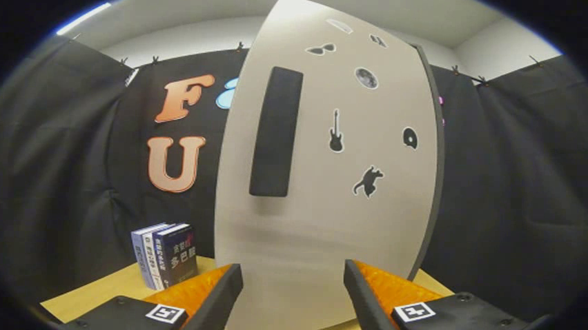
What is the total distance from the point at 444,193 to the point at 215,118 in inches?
45.94

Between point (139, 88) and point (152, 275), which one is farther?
point (139, 88)

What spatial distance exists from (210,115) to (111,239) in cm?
96.5

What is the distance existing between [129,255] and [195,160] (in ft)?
2.556

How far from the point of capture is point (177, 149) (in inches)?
38.82

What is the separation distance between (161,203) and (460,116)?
1.647 m

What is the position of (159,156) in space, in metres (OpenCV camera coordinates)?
(-0.666, -0.070, 0.988)

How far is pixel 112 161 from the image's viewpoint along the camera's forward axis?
0.962 m

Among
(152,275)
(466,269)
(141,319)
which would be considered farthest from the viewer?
(466,269)

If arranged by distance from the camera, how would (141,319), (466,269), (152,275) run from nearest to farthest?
(141,319) → (152,275) → (466,269)

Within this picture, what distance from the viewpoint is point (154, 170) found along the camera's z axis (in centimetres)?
98.3

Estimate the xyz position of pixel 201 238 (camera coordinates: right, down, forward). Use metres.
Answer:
(-0.439, 0.387, 0.944)

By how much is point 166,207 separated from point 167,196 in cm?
6.8

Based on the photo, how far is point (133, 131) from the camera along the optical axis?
999 mm

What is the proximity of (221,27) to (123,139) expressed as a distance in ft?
4.504

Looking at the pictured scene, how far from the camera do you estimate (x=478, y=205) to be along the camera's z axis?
88.4cm

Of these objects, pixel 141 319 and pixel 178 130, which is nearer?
pixel 141 319

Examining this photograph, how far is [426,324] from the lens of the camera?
0.053 meters

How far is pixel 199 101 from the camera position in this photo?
100.9 centimetres

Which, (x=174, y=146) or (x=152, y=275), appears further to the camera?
(x=174, y=146)

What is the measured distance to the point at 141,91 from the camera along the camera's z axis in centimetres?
102.8

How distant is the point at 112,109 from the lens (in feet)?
3.181

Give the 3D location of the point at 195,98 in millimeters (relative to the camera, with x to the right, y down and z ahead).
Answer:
(-484, -391, 1012)
